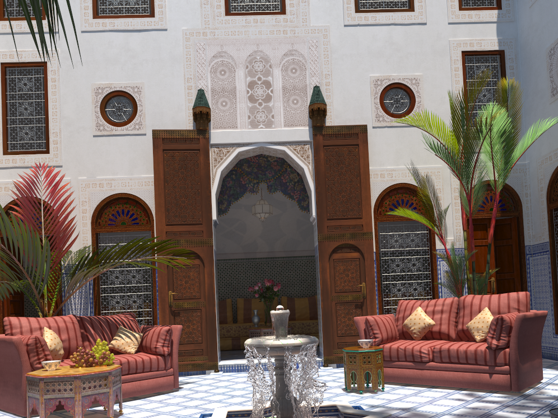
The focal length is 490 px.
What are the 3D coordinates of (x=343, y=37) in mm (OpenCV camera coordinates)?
(691, -1808, 5610)

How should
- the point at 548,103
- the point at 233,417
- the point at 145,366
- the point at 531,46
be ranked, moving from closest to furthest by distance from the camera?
1. the point at 233,417
2. the point at 145,366
3. the point at 548,103
4. the point at 531,46

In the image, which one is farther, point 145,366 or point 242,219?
point 242,219

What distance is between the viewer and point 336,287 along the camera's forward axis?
502 cm

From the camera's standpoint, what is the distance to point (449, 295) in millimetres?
5099

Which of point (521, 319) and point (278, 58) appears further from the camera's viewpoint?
point (278, 58)

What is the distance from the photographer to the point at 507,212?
5305mm

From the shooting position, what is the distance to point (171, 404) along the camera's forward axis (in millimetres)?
3390

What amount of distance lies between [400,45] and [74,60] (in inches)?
136

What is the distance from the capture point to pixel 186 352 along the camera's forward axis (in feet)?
15.7

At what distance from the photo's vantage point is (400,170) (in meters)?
5.34

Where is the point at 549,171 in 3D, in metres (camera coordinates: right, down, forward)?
(2.68, -0.36, 4.98)

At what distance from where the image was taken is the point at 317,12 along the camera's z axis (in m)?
5.65

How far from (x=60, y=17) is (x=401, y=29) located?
4871 mm

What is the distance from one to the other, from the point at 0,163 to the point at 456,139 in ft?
14.9

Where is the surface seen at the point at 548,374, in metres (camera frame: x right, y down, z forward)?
(2.22, 1.35, 3.90)

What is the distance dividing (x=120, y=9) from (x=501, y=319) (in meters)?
7.21

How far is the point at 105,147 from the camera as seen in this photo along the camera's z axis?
526 cm

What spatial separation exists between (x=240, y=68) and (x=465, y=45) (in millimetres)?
2435

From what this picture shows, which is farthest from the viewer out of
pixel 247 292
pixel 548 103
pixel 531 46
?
pixel 247 292

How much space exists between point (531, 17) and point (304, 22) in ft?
7.66

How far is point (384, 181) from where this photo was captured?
5.31 meters

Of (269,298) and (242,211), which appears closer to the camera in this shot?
(269,298)
